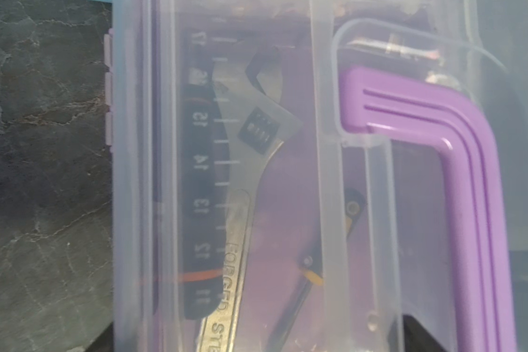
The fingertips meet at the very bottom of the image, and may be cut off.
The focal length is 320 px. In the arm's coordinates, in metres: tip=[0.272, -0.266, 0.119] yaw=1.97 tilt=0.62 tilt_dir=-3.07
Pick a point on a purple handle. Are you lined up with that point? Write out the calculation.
Purple handle: pixel (413, 111)
Spot straight below the gripper: (215, 264)
Gap right in the image: about 0.038 m
Gap up in the image: about 0.060 m
Image right, in the arm's axes = (cos(yaw), sin(yaw)) = (cos(1.97), sin(1.97)) = (-0.389, 0.921)
Image up, in the arm's axes = (-sin(yaw), cos(yaw)) = (-0.921, -0.389)
Move = gap right * image right + gap up * image up = 0.038 * (-0.389, 0.921) + 0.060 * (-0.921, -0.389) = (-0.070, 0.012) m
Goal = tip + move = (0.272, -0.266) + (-0.070, 0.012) = (0.202, -0.254) m
Distance to move = sqrt((-0.070)^2 + 0.012^2) = 0.071 m
Lined up (within 0.02 m)? 0.071 >= 0.02, so no
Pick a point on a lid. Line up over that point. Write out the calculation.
Lid: pixel (404, 139)
Spot straight below the gripper: (215, 264)
Gap right in the image: about 0.039 m
Gap up in the image: about 0.054 m
Image right, in the arm's axes = (cos(yaw), sin(yaw)) = (cos(1.97), sin(1.97)) = (-0.389, 0.921)
Image up, in the arm's axes = (-sin(yaw), cos(yaw)) = (-0.921, -0.389)
Move = gap right * image right + gap up * image up = 0.039 * (-0.389, 0.921) + 0.054 * (-0.921, -0.389) = (-0.065, 0.015) m
Goal = tip + move = (0.272, -0.266) + (-0.065, 0.015) = (0.207, -0.251) m
Distance to move = sqrt((-0.065)^2 + 0.015^2) = 0.067 m
Lined up before the move (within 0.02 m)? 0.067 >= 0.02, so no
